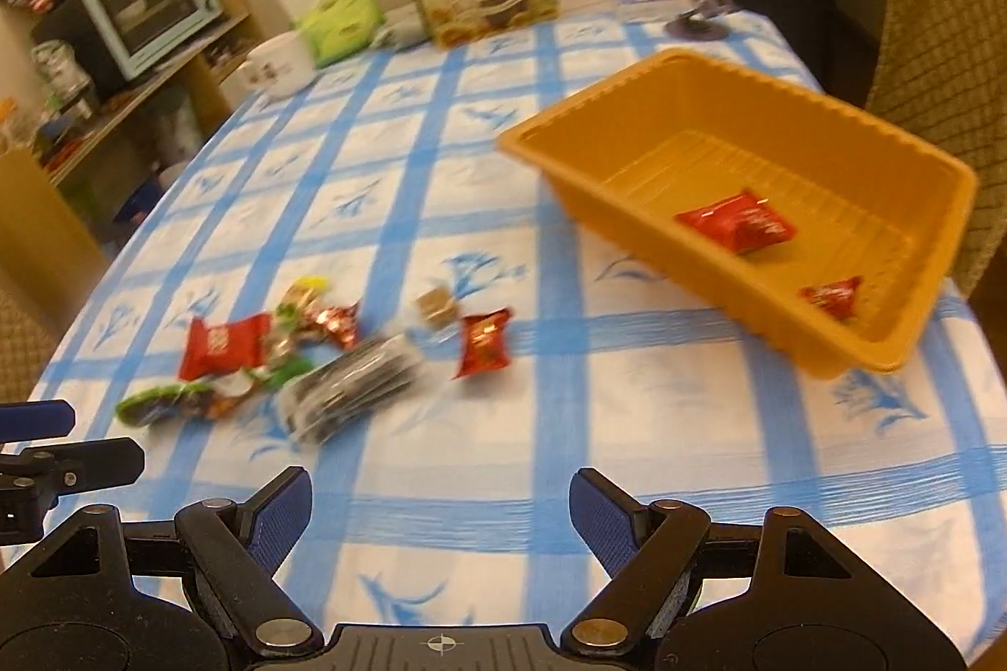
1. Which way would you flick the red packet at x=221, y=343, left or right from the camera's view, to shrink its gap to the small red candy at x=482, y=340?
Right.
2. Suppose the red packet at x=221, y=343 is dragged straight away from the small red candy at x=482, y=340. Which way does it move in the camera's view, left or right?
Left.
